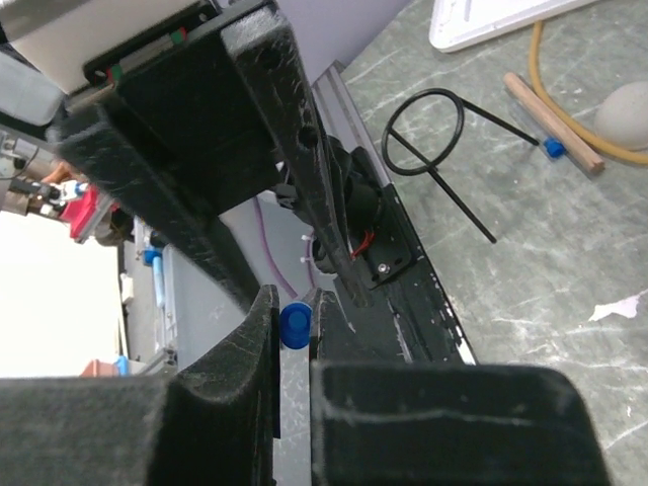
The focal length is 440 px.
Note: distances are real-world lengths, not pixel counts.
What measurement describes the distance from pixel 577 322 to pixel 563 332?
0.046 ft

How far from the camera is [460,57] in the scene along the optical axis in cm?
53.6

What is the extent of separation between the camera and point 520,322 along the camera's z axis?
396 mm

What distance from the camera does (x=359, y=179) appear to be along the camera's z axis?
0.545 metres

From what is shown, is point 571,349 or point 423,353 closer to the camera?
point 571,349

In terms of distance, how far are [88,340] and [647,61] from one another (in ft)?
8.888

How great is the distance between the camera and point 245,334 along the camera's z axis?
97 millimetres

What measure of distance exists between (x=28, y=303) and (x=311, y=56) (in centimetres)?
240.2

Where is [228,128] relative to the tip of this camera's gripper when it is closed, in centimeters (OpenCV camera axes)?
(-3.1, -6.3, 2.2)

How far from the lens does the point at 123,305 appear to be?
267.5 centimetres

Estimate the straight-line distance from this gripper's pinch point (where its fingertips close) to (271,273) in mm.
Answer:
519

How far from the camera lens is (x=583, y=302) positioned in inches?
14.39

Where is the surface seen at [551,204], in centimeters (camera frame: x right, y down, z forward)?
(21.2, -3.6, 40.8)

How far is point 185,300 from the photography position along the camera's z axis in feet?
2.690

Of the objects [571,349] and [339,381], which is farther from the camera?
[571,349]

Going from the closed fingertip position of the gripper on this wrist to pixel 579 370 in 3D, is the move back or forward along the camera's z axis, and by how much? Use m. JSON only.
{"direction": "forward", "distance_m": 0.204}

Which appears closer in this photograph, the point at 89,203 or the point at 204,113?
the point at 204,113

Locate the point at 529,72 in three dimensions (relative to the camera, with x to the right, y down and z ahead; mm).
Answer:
(218, -181, 464)

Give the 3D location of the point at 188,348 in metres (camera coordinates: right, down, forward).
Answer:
(-0.235, 0.184, 0.763)

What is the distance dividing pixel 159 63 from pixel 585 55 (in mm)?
440

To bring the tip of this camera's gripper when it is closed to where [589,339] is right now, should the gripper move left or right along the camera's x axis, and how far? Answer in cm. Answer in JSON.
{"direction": "right", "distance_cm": 22.2}

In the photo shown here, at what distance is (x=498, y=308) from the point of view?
1.360ft

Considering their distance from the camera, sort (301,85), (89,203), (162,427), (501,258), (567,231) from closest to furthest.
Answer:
(162,427), (301,85), (567,231), (501,258), (89,203)

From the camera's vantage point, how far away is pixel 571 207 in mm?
395

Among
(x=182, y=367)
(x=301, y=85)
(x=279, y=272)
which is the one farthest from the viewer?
(x=182, y=367)

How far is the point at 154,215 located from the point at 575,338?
0.348 m

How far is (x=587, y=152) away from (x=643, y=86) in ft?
0.218
